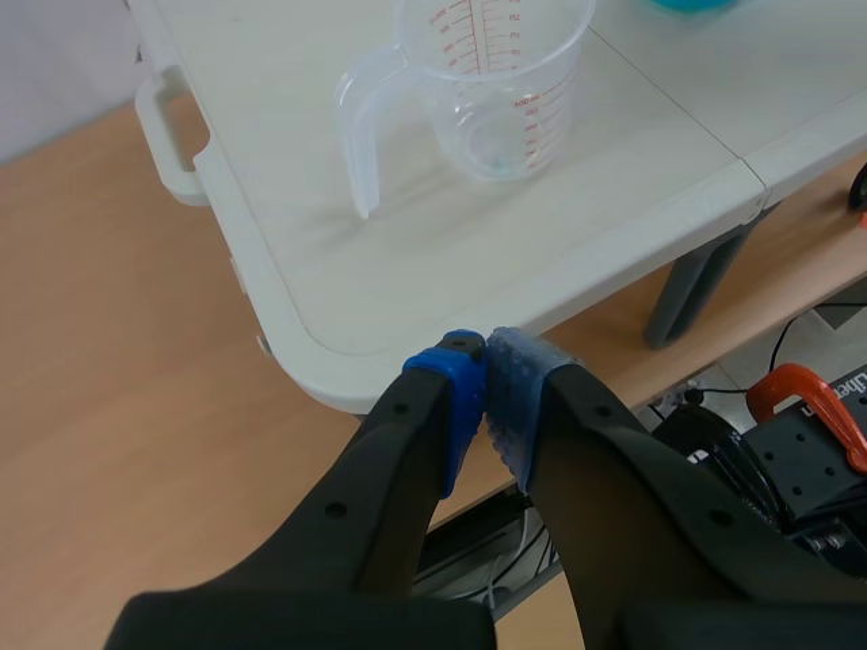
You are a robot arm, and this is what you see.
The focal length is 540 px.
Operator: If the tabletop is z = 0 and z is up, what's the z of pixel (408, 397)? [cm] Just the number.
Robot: 15.4
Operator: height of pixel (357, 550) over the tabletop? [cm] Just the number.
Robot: 18.0
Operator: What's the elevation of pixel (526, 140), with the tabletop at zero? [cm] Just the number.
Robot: 3.1
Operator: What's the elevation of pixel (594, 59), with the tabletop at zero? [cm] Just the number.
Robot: 0.0
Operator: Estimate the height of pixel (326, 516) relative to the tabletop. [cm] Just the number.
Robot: 17.6
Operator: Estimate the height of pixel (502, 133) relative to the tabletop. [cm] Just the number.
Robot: 3.9
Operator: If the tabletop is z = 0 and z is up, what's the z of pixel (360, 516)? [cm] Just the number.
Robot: 17.6
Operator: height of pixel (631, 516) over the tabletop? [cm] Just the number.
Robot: 16.4
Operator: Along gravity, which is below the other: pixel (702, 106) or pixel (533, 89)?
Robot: pixel (702, 106)
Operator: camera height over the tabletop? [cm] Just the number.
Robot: 24.6
